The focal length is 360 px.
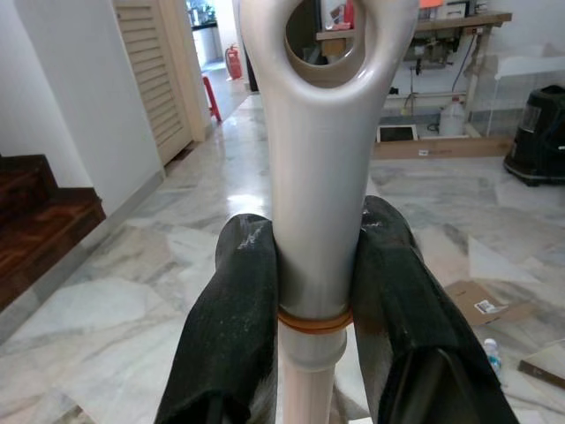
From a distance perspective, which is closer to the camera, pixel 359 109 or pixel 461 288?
pixel 359 109

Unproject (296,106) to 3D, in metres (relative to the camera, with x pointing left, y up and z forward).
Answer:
(-0.002, 0.019, 0.064)

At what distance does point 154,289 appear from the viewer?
137.3 cm

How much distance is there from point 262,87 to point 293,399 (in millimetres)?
106

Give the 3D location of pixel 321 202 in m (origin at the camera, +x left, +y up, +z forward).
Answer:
(-0.007, 0.002, 0.073)

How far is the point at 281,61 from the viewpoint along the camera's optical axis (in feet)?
0.189

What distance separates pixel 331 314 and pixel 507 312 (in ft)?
4.020

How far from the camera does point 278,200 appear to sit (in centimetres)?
7.9

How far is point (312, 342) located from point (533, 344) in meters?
1.168

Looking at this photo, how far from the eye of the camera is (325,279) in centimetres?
8.3

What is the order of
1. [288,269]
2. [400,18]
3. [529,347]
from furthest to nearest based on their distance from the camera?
1. [529,347]
2. [288,269]
3. [400,18]

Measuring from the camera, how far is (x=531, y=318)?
1.055 meters

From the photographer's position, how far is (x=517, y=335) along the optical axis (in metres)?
1.015

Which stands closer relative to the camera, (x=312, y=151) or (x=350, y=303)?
(x=312, y=151)

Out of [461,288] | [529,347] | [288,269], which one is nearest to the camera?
[288,269]

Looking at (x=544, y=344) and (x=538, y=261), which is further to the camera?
(x=538, y=261)

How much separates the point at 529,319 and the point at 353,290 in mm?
1227

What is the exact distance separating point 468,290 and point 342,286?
1248mm

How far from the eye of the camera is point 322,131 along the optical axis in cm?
6.7

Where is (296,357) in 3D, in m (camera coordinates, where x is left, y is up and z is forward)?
(-0.003, -0.042, 0.103)

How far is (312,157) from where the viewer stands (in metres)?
0.071

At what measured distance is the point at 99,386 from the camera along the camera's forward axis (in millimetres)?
1040
